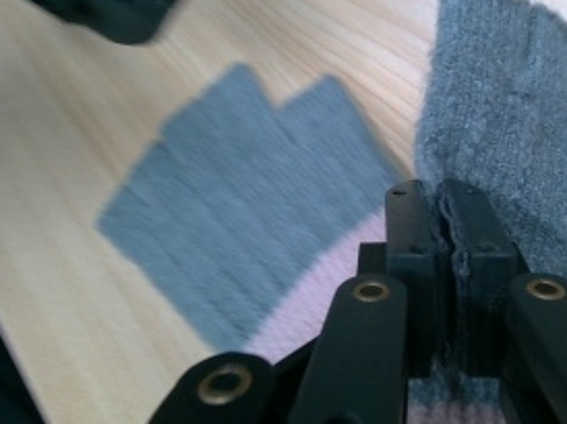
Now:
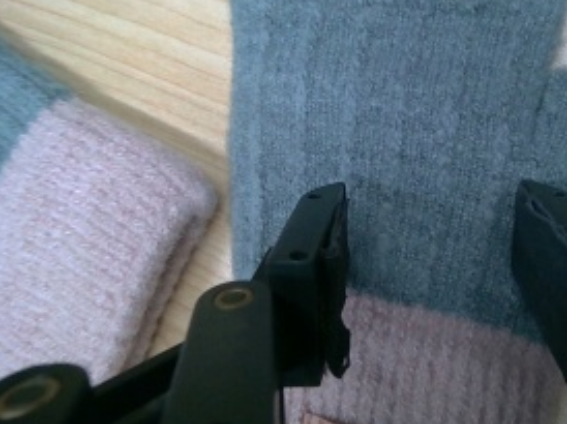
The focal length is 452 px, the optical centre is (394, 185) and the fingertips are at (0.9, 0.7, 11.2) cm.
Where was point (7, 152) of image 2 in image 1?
[339, 238]
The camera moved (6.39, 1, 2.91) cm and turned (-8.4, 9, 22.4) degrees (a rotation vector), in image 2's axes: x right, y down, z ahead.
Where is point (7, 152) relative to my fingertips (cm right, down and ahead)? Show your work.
In image 1: (339, 238)
Lens distortion: small
Without the rotation = (339, 238) rotated by (8.4, -9, -22.4) degrees = (280, 205)
Parallax in x = 280 - 7 = 273 px
Pixels from centre = 280 - 394 = -114 px
Depth = (focal length * move right - pixels from centre * move ahead) / parallax = (452 * 6.39 - (-114) * 2.91) / 273 = (2888.28 - (-331.74)) / 273 = 3220.02 / 273 = 11.8 cm
Right of the camera = (x - centre x) * depth / focal length = (7 - 394) * 11.8 / 452 = -10.1 cm
Down from the camera = (y - centre y) * depth / focal length = (152 - 185) * 11.8 / 452 = -0.9 cm
Offset = (right, down, depth) - fingertips = (-10.1, -0.9, 11.8) - (0.9, 0.7, 11.2) = (-11.0, -1.6, 0.6) cm
Between the fingers? no
